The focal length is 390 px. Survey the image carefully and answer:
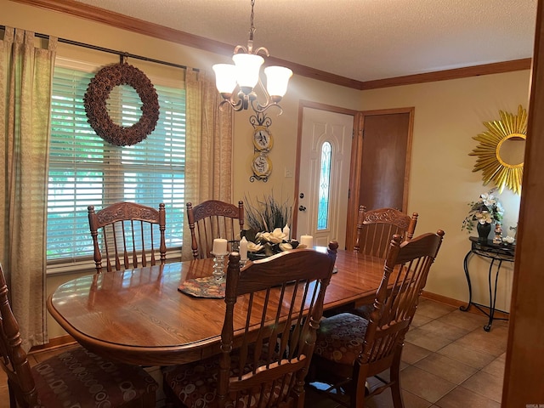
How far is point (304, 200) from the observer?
14.8ft

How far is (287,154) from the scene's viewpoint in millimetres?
4281

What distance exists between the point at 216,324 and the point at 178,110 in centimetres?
236

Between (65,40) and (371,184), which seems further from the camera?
(371,184)

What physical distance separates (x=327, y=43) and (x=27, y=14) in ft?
7.41

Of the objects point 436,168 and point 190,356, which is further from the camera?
point 436,168

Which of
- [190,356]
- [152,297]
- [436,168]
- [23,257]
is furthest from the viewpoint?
[436,168]

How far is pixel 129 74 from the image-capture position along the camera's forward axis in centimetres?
300

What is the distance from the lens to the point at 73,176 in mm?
2883

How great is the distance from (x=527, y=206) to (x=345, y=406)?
1.61 metres

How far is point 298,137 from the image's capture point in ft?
14.3

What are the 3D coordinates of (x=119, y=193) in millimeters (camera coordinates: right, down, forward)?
(-1205, -84, 3107)

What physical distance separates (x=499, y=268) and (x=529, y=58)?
6.42 feet

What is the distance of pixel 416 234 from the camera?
4504 millimetres

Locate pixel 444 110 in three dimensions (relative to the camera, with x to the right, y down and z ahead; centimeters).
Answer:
(185, -100, 420)

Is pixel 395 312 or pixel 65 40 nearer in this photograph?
pixel 395 312

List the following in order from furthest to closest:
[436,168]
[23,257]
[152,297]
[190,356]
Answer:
[436,168] → [23,257] → [152,297] → [190,356]

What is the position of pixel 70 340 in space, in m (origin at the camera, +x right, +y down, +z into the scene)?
(-1.53, 1.03, 2.98)

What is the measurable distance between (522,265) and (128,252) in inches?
116

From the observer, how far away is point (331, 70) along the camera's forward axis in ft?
14.2

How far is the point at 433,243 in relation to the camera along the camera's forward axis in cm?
183

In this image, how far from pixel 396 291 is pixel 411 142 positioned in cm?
274

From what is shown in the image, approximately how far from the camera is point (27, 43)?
2551mm
